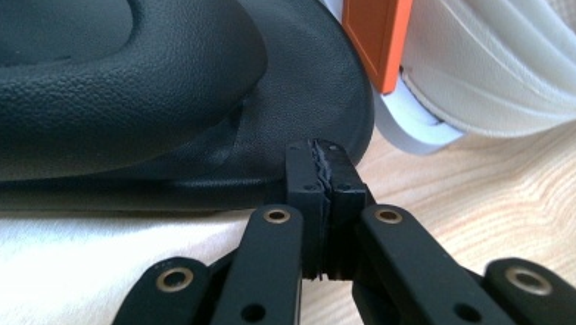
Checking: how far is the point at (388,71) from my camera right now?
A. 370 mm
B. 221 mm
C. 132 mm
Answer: C
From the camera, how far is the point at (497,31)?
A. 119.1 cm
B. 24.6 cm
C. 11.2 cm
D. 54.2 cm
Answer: C
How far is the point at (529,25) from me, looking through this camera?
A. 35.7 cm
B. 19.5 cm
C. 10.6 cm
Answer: C
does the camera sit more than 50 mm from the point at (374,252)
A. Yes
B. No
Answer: A
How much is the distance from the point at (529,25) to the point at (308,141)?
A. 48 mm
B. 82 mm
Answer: B
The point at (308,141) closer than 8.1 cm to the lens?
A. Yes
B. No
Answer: B
